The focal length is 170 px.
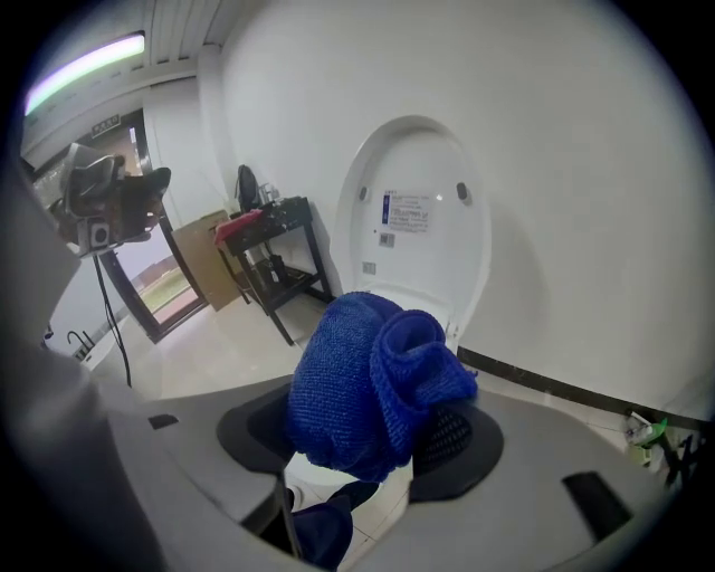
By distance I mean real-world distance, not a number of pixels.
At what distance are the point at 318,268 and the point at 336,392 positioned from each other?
1.082 metres

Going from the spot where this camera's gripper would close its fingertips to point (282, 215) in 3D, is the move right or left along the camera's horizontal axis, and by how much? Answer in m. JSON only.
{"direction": "left", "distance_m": 0.404}

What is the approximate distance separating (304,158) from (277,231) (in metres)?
0.415

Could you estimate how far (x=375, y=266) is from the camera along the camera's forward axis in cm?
54.5

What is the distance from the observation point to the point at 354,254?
1.885 feet

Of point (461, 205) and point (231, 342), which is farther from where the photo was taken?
point (231, 342)

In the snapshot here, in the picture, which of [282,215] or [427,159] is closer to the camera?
[427,159]

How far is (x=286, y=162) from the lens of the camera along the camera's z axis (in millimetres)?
815

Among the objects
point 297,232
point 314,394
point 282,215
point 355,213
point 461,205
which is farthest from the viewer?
point 297,232

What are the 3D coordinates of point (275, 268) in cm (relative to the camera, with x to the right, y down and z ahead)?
(-60.2, -12.7, 114.4)

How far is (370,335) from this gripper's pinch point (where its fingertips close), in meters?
0.040

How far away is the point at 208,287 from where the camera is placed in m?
1.560

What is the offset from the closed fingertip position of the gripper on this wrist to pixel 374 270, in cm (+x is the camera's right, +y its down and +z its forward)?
(6.0, -10.4, 44.8)

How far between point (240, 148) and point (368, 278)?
1.612 meters

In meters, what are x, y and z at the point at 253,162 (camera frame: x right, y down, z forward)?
(-0.821, -0.963, 1.011)

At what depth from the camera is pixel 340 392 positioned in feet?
0.218

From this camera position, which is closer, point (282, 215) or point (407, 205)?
point (407, 205)

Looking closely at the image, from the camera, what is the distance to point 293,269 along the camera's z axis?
1.302 meters

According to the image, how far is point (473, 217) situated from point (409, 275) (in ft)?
0.758

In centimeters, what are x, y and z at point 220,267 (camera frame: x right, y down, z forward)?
(-155.8, -21.1, 159.0)

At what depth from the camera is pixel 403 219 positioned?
0.433 m

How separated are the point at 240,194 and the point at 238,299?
1283mm

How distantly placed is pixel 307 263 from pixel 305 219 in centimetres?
35.8

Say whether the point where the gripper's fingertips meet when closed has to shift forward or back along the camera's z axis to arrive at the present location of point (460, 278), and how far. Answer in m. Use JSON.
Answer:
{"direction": "forward", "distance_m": 0.282}

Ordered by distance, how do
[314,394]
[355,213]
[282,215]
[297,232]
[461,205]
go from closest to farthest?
[314,394] → [461,205] → [355,213] → [282,215] → [297,232]

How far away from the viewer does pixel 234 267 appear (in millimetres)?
1567

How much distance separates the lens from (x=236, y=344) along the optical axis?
4.142ft
